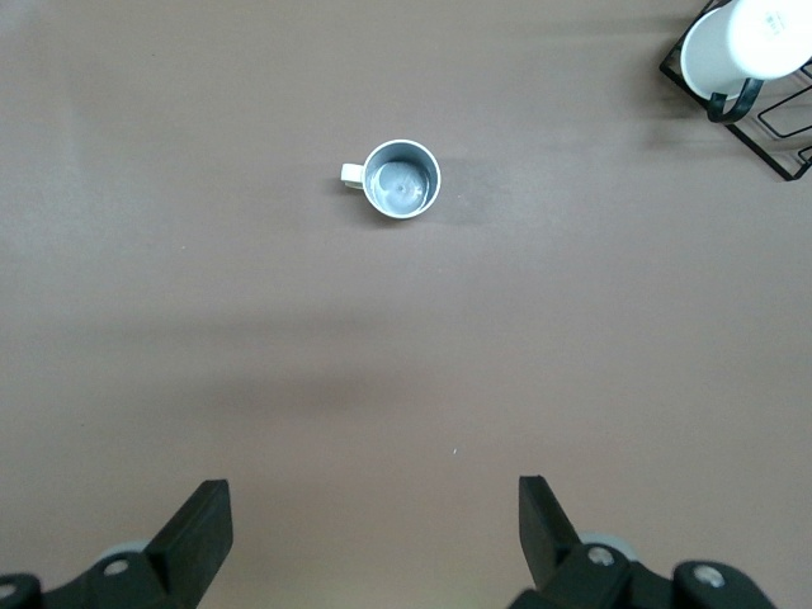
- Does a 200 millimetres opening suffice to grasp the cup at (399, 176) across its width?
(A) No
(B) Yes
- B
